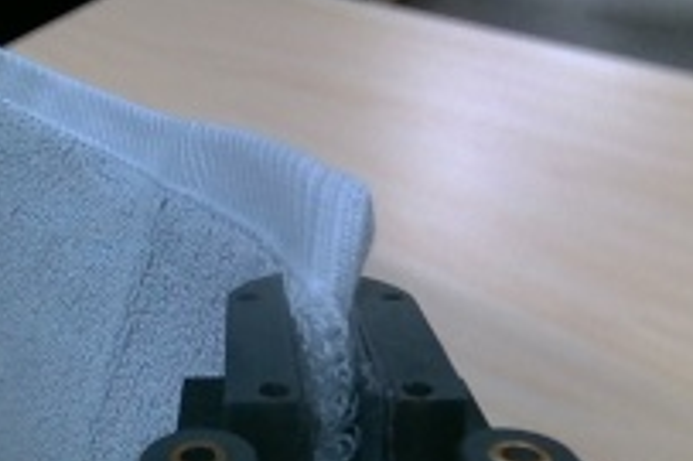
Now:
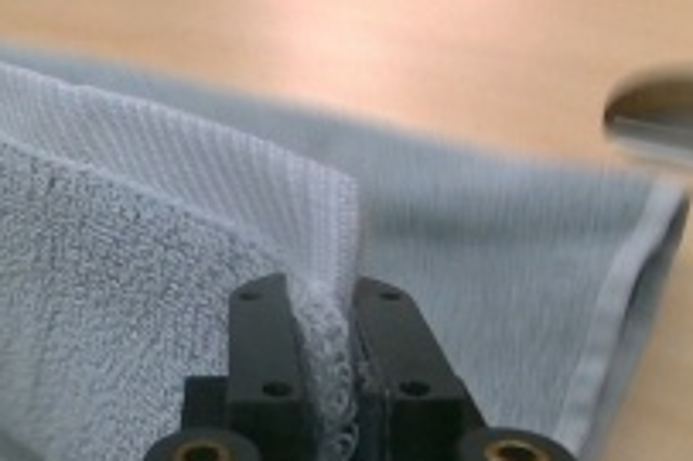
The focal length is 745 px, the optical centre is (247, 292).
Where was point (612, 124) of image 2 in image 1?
out of view
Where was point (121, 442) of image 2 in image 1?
hidden
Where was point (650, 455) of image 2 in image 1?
out of view
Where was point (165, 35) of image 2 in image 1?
[387, 100]
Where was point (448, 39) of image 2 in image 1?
[637, 137]
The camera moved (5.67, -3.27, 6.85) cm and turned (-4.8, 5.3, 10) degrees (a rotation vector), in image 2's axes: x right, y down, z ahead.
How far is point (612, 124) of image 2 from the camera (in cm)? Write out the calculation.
Same point in image 1: out of view, so can't triangulate
Estimated depth ≈ 24.8 cm
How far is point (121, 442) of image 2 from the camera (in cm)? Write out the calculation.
Same point in image 1: hidden, so can't triangulate
Estimated depth ≈ 14.4 cm
